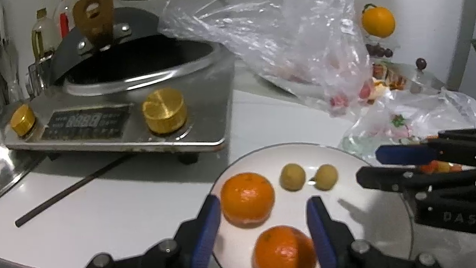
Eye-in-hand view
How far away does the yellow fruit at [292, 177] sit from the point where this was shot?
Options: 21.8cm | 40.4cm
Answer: 21.8cm
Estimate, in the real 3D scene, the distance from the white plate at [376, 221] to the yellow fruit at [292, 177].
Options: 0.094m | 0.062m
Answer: 0.094m
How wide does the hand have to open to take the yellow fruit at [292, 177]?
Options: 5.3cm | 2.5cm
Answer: 2.5cm
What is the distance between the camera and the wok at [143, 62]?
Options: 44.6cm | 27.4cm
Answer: 27.4cm
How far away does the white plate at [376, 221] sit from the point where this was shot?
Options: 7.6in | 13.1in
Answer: 7.6in
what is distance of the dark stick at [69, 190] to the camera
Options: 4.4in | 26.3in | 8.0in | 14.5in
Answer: 8.0in
